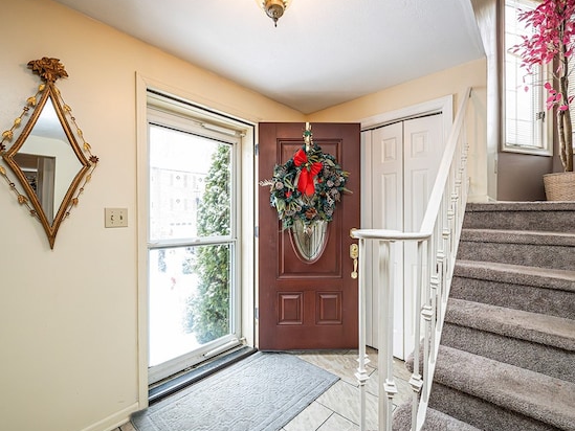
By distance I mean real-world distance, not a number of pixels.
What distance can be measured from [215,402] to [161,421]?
318mm

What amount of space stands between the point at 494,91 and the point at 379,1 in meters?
1.41

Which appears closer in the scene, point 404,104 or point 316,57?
point 316,57

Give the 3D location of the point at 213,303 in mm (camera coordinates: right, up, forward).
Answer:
(-687, -831, 2479)

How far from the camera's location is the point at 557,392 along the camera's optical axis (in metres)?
0.85

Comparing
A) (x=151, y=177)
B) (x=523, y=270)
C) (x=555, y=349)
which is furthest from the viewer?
(x=151, y=177)

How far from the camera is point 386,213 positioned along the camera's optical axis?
2.34 m

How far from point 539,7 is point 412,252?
2158 millimetres

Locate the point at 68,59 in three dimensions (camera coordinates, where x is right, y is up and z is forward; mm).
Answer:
(-1184, 853, 1482)

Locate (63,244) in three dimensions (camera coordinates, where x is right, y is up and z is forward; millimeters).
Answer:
(-1203, -155, 1472)

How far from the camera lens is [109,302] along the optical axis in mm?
1630

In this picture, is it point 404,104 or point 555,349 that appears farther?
point 404,104

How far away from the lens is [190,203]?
7.61 ft

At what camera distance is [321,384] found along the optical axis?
190cm

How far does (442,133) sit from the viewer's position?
6.56ft

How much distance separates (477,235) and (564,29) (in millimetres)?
1876

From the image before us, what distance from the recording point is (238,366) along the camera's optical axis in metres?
2.18

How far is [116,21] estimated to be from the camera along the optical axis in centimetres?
158

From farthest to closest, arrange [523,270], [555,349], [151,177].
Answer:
[151,177] → [523,270] → [555,349]

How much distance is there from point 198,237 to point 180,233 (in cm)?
16

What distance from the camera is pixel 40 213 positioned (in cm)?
139

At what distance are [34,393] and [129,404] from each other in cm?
51

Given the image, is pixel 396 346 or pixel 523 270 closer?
pixel 523 270
